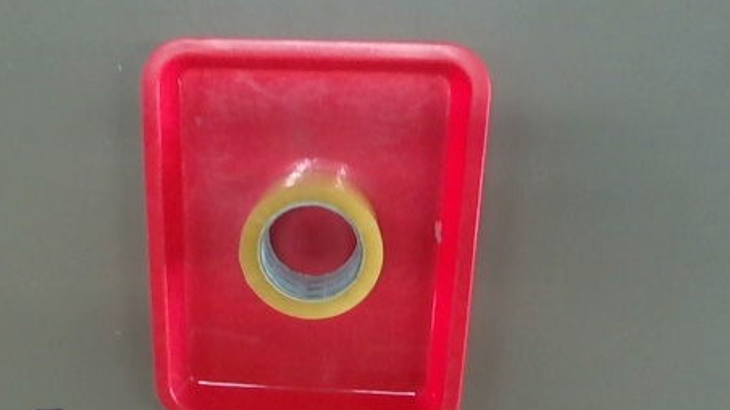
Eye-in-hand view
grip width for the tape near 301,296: 11.1 centimeters
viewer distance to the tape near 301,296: 50.4 centimeters
